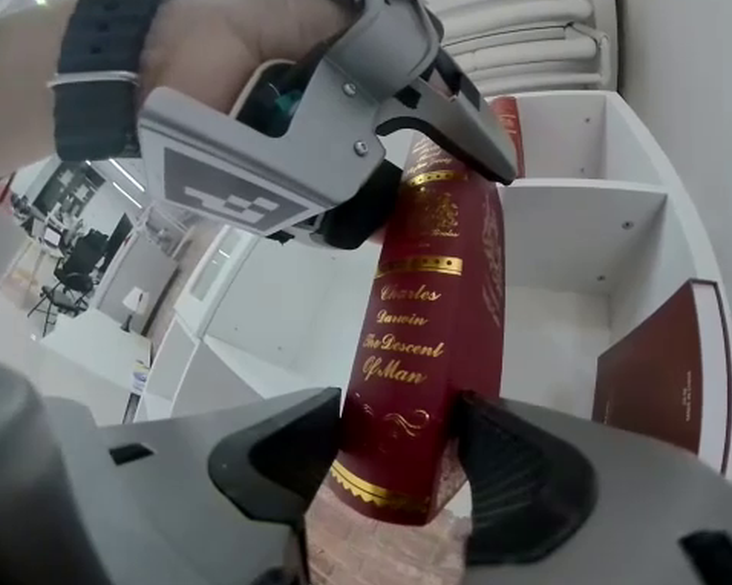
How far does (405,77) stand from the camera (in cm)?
7.9

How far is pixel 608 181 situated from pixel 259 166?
12.67 inches

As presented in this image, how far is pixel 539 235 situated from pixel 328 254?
50.4cm

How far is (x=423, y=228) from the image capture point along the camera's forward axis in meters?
0.104

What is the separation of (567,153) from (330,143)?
578 mm

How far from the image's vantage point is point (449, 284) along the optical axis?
0.301ft

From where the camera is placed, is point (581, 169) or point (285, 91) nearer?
point (285, 91)

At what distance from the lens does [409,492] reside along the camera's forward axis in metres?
0.085

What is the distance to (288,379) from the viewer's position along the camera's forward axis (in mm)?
432

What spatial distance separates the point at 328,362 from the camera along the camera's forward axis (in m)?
0.542

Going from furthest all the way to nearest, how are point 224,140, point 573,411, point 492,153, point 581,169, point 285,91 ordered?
1. point 581,169
2. point 573,411
3. point 492,153
4. point 285,91
5. point 224,140

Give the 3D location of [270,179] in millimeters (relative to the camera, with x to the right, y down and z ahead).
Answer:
(-31, -35, 67)

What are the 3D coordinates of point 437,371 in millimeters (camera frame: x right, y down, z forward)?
(26, 30, 81)

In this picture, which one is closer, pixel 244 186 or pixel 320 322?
pixel 244 186

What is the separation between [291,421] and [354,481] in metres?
0.064

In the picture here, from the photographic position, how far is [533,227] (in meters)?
0.256

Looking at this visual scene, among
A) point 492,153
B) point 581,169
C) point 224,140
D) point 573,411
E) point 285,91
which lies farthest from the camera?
point 581,169

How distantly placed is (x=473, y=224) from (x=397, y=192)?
5.4 cm

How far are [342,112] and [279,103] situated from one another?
0.085ft

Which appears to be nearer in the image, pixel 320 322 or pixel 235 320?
pixel 235 320

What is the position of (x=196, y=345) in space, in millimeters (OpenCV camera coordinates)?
(-337, 105, 416)

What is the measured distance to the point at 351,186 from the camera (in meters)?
0.083

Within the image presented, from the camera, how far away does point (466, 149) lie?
0.109 meters
